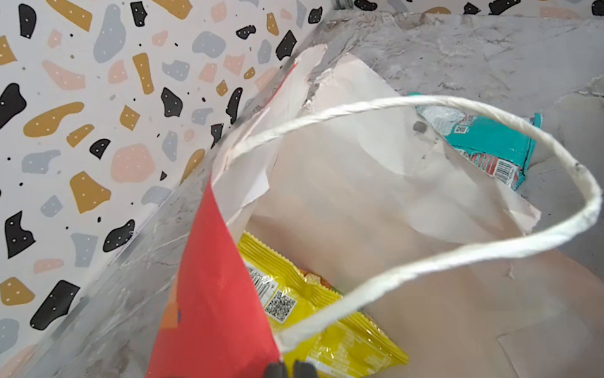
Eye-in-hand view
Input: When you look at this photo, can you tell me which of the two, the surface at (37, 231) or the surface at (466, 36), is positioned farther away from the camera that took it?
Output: the surface at (466, 36)
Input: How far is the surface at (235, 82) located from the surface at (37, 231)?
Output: 0.327 m
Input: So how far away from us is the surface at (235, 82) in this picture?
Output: 0.652 m
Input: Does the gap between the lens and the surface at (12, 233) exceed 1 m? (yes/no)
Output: no
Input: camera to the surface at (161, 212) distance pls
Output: 0.558 m
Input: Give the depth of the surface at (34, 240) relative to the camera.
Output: 0.475 m
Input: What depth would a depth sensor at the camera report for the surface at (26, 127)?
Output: 0.434 m
